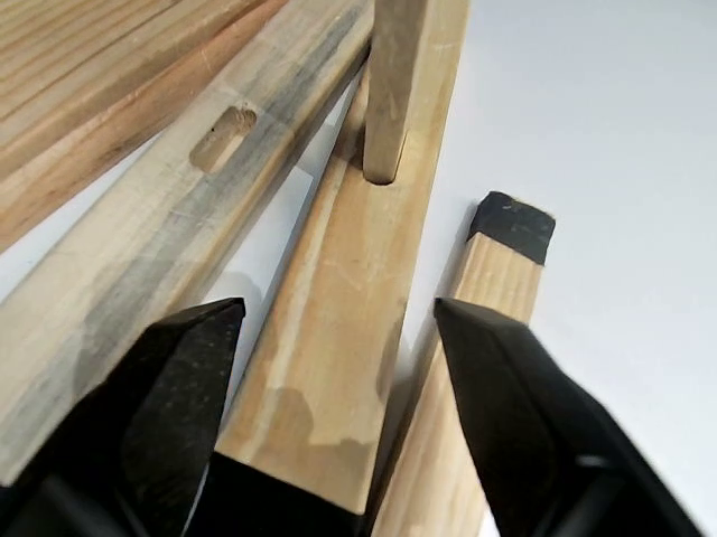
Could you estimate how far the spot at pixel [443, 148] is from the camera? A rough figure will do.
approx. 16 cm
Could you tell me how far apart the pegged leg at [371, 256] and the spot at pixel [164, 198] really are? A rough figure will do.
approx. 7 cm
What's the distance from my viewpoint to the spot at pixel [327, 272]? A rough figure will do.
approx. 11 cm
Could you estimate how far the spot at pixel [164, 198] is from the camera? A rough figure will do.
approx. 11 cm
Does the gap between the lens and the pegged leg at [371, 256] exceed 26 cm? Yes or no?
no
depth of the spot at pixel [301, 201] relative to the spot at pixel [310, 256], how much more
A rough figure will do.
approx. 3 cm
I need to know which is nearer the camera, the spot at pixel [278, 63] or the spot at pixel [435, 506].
the spot at pixel [435, 506]
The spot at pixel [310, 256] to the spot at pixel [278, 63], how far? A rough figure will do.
approx. 9 cm
